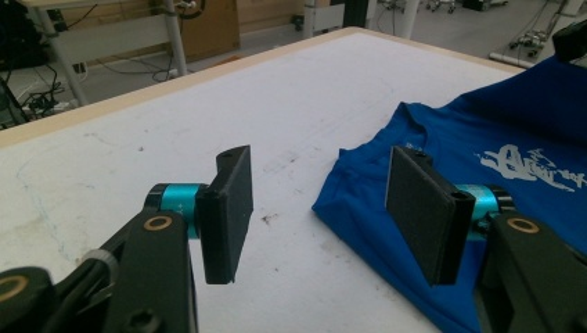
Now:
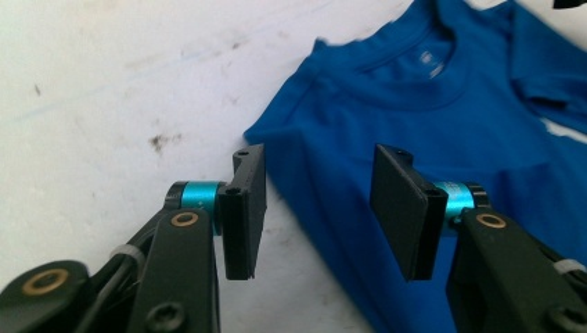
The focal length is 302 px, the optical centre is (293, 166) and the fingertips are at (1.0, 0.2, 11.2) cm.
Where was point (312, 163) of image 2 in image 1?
[354, 217]
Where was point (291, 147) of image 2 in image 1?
[341, 208]
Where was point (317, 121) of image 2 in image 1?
[351, 194]
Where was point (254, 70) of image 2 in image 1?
[306, 172]
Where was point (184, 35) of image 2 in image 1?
[262, 159]
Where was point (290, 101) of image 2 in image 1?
[332, 185]
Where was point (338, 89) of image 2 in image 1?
[358, 175]
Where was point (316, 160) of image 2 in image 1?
[356, 215]
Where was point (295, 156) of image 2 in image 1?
[344, 215]
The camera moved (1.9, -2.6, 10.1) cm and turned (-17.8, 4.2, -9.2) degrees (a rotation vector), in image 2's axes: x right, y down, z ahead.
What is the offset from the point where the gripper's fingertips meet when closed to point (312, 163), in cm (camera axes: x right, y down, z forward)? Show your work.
In image 1: (354, 217)
Lens distortion: small
Corrected for the turn = (354, 217) rotated by (17.8, -4.2, 9.2) degrees = (330, 130)
Parallax in y = 130 − 163 = -33 px
Pixels from centre = 130 − 166 = -36 px
Depth = (focal length × move down − pixels from centre × move ahead) / parallax = (302 × (-2.6) − (-36) × 10.1) / (-33) = (-785.2 − (-363.6)) / (-33) = -421.6 / (-33) = 12.8 cm
Right of the camera = (x − centre x) × depth / focal length = (312 − 293) × 12.8 / 302 = 0.8 cm
Down from the camera = (y − centre y) × depth / focal length = (163 − 166) × 12.8 / 302 = -0.1 cm
From the fingertips = (right, down, depth) − fingertips = (0.8, -0.1, 12.8) − (1.0, 0.2, 11.2) = (-0.2, -0.3, 1.6) cm
If I closed now, would that point be between the fingertips? no
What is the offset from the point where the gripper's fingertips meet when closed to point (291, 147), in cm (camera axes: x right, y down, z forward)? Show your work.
In image 1: (341, 208)
Lens distortion: small, but the shift is too small to rely on once the turn is undone
Estimated depth ≈ 12.1 cm
Right of the camera = (x − centre x) × depth / focal length = (291 − 293) × 12.1 / 302 = -0.1 cm
Down from the camera = (y − centre y) × depth / focal length = (147 − 166) × 12.1 / 302 = -0.8 cm
From the fingertips = (right, down, depth) − fingertips = (-0.1, -0.8, 12.1) − (1.0, 0.2, 11.2) = (-1.1, -1.0, 0.9) cm
If I closed now, would that point be between the fingertips? maybe
